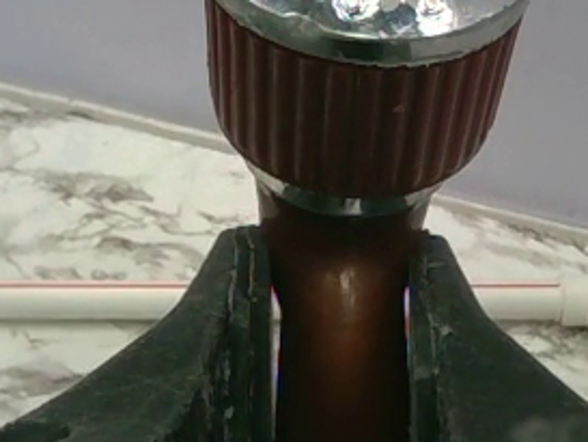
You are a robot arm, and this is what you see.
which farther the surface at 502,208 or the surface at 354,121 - The surface at 502,208.
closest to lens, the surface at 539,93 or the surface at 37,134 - The surface at 539,93.
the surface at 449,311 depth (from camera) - 0.11 m.
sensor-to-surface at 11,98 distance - 0.84 m.
